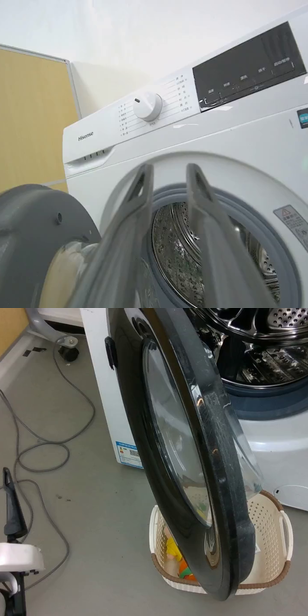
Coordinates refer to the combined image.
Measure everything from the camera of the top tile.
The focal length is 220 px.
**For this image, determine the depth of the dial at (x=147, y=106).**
about 39cm

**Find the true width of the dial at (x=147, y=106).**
about 5cm

